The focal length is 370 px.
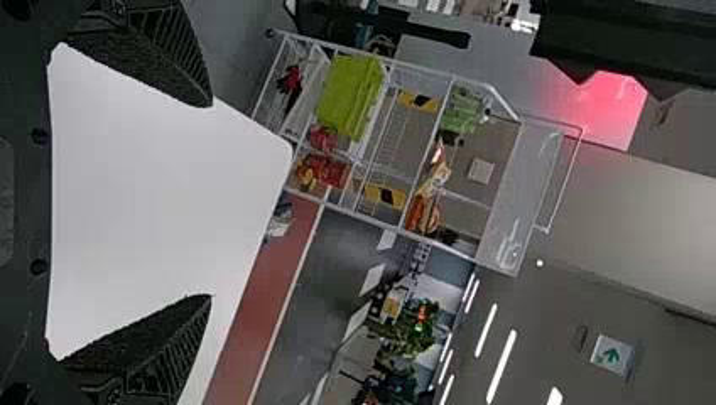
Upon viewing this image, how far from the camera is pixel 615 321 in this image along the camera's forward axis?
3204mm

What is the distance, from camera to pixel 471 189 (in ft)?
7.127

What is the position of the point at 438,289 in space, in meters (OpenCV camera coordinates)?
(2.195, 2.435, 10.038)

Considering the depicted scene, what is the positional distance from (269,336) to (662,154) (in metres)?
4.070

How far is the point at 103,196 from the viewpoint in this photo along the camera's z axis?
0.342 meters

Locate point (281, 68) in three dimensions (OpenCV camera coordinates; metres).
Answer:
(-0.395, -0.680, 1.870)

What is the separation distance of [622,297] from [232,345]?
132.90 inches

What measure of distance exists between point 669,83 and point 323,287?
3.598 metres

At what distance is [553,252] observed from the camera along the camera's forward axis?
2.032m

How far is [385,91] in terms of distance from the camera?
2.344m

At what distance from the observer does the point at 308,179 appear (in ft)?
5.534

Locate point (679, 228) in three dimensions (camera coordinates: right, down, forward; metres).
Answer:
(1.688, 0.146, 1.900)

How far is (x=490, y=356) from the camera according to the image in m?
7.020

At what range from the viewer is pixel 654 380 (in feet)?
8.018

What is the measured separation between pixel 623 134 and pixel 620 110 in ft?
0.444

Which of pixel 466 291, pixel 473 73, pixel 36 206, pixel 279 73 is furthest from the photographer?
pixel 466 291

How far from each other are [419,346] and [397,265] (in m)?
2.105

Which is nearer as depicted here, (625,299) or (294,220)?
(294,220)

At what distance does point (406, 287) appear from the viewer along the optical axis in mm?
9970

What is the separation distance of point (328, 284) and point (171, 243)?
4113 millimetres

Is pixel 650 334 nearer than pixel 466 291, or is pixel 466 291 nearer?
pixel 650 334

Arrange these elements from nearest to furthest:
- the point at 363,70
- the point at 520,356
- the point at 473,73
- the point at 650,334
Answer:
1. the point at 363,70
2. the point at 473,73
3. the point at 650,334
4. the point at 520,356

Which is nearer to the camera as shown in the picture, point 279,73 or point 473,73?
point 279,73
